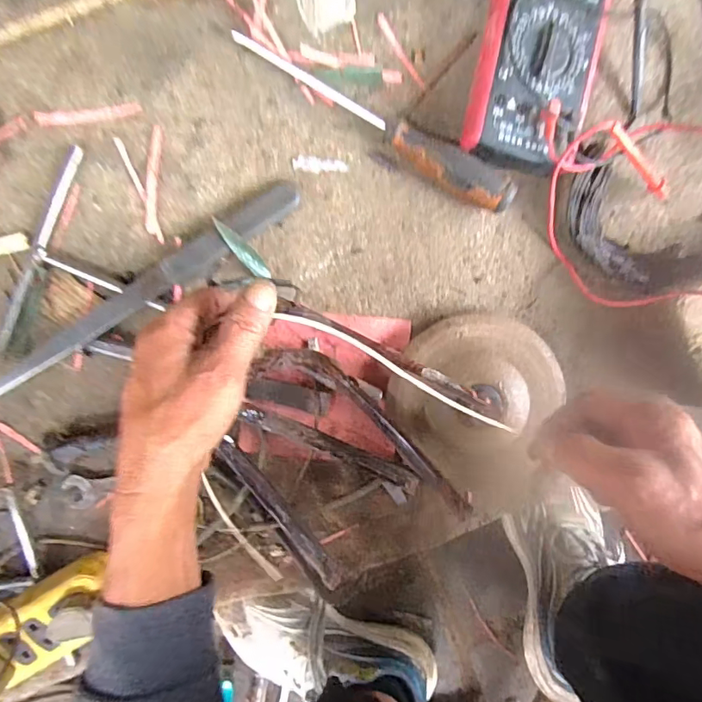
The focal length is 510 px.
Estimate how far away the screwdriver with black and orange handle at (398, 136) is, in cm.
39.1
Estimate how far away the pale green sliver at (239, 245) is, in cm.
39.6
